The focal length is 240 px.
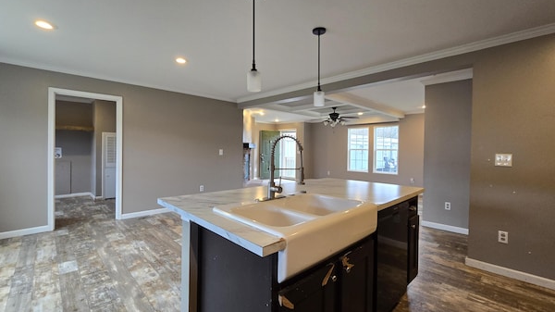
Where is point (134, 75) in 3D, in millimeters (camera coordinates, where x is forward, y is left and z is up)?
(3789, 2241, 1261)

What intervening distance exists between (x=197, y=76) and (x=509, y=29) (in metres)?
3.69

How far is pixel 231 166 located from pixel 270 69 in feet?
9.11

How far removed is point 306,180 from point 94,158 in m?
5.83

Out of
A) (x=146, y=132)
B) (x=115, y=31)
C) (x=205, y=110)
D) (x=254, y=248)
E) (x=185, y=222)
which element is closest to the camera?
(x=254, y=248)

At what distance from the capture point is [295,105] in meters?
6.06

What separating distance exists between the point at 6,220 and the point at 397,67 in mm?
5483

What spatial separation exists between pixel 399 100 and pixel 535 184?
352 centimetres

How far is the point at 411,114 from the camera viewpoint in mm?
6986

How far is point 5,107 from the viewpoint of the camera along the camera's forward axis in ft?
10.3

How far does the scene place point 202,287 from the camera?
138cm

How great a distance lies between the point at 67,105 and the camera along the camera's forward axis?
5.92 meters

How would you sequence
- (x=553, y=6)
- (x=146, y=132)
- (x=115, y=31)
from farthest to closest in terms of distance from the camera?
(x=146, y=132) → (x=115, y=31) → (x=553, y=6)

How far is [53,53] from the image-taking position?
293cm

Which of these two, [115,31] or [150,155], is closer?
[115,31]

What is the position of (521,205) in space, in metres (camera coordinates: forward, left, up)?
(2.35, -2.30, -0.47)

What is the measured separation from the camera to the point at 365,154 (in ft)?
26.3

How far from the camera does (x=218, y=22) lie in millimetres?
2179

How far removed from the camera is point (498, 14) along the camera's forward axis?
2.00m

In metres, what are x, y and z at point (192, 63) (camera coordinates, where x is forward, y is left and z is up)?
(3.22, 1.12, 1.23)

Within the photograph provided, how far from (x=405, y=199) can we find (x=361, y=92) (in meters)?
3.26

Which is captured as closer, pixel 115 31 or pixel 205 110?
pixel 115 31
